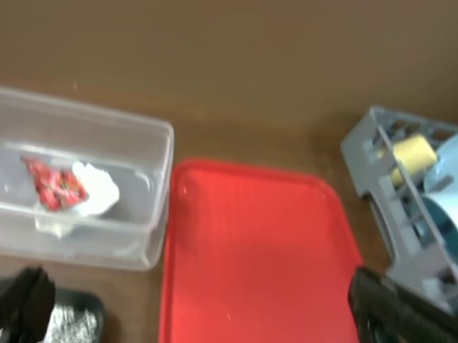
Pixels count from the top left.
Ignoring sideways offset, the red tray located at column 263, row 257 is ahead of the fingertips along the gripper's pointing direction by 10.8 in.
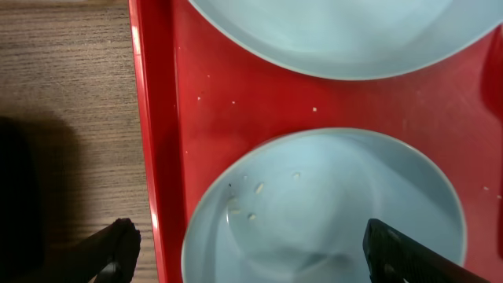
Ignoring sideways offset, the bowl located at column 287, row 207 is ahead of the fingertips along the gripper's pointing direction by 1.8 in.
